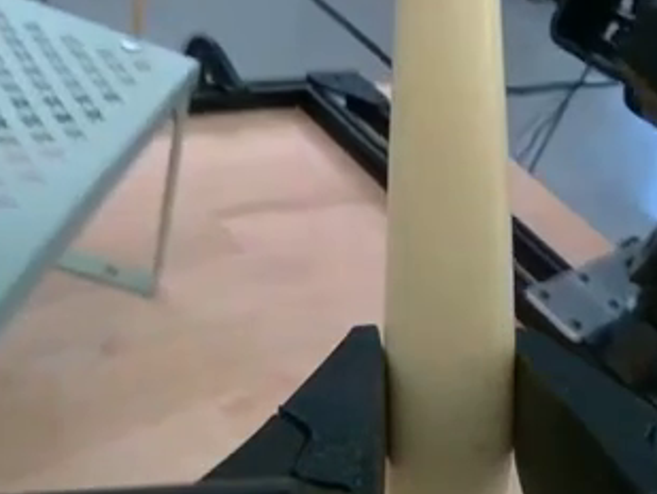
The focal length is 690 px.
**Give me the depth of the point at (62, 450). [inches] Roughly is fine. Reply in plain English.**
It's about 13 inches away.

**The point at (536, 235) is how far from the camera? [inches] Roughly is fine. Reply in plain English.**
It's 22 inches away.

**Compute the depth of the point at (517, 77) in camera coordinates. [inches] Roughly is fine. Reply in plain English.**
It's roughly 132 inches from the lens.

